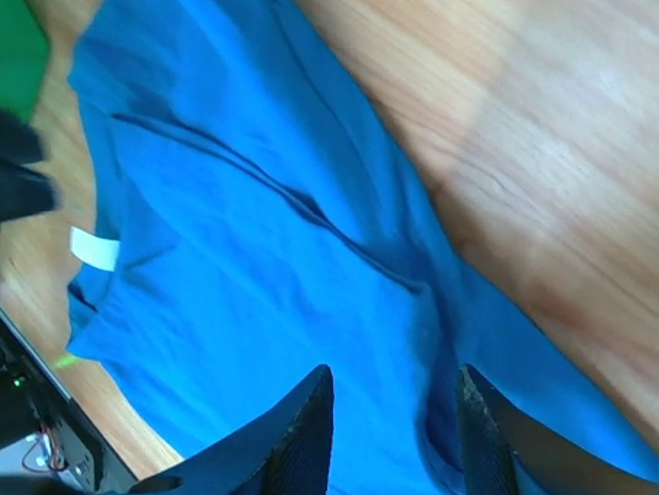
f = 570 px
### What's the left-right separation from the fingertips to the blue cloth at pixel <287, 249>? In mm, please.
36 mm left, roughly.

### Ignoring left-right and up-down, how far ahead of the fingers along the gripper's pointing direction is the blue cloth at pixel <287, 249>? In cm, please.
About 5.4 cm along the axis.

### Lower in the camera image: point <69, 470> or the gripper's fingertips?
In the camera image, point <69, 470> appears lower than the gripper's fingertips.

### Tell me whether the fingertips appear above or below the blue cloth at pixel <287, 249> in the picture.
The fingertips appear below the blue cloth at pixel <287, 249> in the picture.

